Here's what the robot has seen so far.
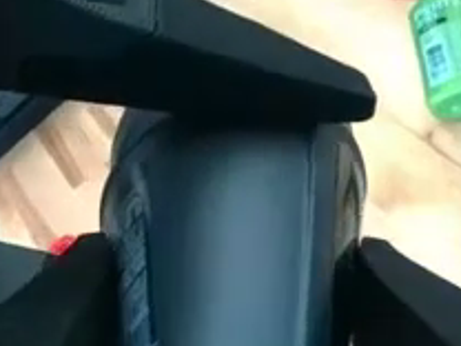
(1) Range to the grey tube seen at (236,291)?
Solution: About 9.0 cm
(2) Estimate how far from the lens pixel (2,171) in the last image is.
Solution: About 56.7 cm
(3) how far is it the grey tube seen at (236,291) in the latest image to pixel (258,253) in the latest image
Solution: About 0.6 cm
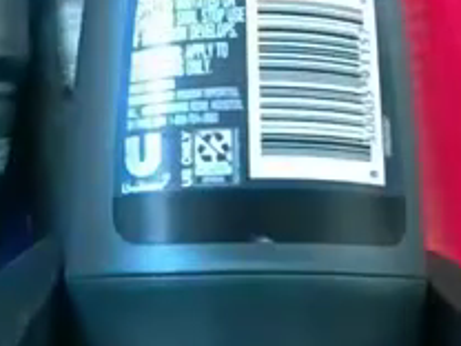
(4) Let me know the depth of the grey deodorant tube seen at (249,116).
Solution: About 8.0 cm
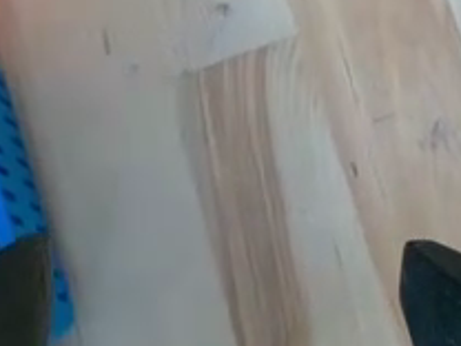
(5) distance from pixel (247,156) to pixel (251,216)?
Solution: About 1.9 cm
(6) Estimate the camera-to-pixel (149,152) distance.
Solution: About 23.0 cm
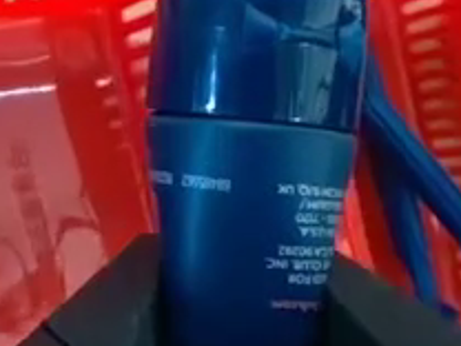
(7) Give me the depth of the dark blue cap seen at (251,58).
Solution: About 8.2 cm
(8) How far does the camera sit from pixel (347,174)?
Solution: About 9.1 cm
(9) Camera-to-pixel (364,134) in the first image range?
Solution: About 44.3 cm
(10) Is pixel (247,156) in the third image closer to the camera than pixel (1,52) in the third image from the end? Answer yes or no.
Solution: No
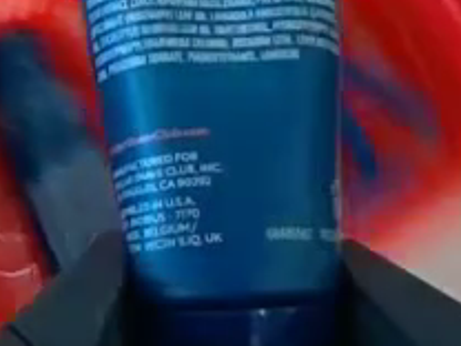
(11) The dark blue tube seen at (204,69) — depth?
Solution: About 8.7 cm
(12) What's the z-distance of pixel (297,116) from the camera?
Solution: About 8.8 cm
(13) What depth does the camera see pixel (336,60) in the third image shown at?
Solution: About 22.4 cm
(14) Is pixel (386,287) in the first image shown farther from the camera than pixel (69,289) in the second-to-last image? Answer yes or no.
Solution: No
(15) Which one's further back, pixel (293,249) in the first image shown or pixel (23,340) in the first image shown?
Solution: Pixel (293,249) in the first image shown
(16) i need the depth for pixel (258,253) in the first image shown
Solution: About 9.3 cm
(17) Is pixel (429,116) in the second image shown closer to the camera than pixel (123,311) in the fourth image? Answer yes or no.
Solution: No
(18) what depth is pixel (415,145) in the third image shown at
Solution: About 21.6 cm
